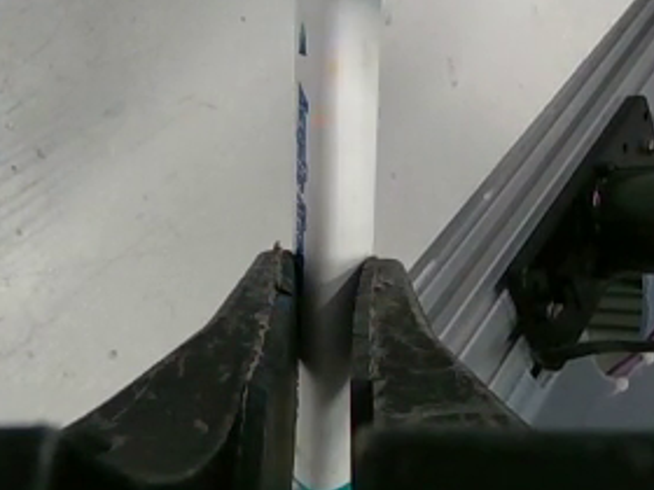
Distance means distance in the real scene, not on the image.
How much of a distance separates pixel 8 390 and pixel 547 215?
1.038 ft

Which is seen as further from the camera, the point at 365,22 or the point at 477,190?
the point at 477,190

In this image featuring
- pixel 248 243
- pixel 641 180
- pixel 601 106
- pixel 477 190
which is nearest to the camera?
pixel 248 243

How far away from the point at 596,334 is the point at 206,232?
0.30 m

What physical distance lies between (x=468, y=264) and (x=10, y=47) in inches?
9.87

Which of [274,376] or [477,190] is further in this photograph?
[477,190]

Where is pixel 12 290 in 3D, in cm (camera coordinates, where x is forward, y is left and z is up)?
(26.3, 8.8, -1.2)

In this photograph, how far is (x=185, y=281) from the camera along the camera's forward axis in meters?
0.31

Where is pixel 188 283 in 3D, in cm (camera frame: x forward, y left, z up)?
(31.1, 4.6, -1.2)

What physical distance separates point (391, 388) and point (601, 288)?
0.46 meters

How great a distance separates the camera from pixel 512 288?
471 millimetres

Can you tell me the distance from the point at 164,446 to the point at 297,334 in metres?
0.06

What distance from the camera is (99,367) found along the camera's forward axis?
0.29 metres

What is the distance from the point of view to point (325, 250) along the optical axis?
0.14 metres

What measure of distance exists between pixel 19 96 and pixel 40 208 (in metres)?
0.03

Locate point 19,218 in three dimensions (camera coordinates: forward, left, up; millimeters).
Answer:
(264, 87, 8)

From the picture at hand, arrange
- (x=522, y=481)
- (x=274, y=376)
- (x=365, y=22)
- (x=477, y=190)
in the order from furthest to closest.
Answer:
(x=477, y=190) > (x=365, y=22) > (x=274, y=376) > (x=522, y=481)

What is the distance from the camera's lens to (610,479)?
0.110 feet

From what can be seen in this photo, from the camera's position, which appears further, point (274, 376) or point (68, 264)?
point (68, 264)

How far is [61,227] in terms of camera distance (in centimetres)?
27.4

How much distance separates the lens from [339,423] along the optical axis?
142 mm

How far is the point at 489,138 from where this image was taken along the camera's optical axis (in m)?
0.45

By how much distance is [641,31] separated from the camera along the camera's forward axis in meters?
0.60
